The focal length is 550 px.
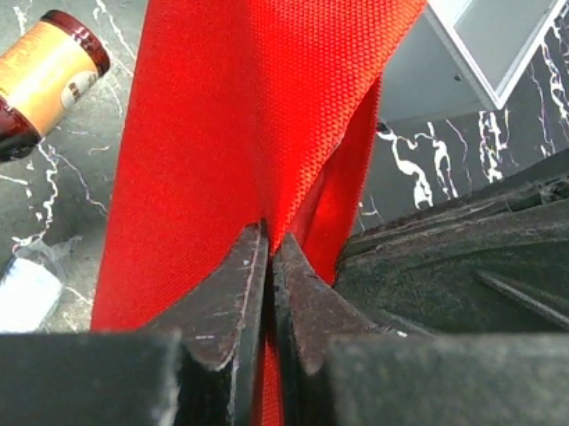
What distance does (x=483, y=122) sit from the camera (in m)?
0.535

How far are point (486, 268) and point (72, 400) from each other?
110 millimetres

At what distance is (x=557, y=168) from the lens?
13.2 cm

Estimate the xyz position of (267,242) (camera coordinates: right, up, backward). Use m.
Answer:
(-0.004, -0.007, -0.131)

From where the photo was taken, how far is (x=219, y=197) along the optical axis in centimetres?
15.3

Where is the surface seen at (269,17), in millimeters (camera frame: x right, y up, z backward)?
(-4, 50, -136)

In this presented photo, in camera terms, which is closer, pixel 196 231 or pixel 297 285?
pixel 297 285

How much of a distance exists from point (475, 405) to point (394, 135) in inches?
17.71

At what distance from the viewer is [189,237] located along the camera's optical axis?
0.163 m

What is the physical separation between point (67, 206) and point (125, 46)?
0.107 m

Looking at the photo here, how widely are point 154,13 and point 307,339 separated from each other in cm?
12.6

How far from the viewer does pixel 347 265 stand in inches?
5.57

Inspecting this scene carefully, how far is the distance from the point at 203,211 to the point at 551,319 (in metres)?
0.094

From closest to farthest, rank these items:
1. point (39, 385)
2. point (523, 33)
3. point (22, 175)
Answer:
1. point (39, 385)
2. point (22, 175)
3. point (523, 33)

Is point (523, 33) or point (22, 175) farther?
point (523, 33)

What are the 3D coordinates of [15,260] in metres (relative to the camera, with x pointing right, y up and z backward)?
(-0.143, -0.025, -0.288)

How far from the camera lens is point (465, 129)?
519 millimetres

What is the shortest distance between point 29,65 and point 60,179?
0.074m

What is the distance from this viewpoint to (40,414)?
31 mm

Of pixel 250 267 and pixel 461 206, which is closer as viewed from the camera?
pixel 250 267

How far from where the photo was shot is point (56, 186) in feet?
1.034

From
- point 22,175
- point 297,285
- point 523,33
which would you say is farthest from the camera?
point 523,33

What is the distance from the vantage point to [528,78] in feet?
1.918
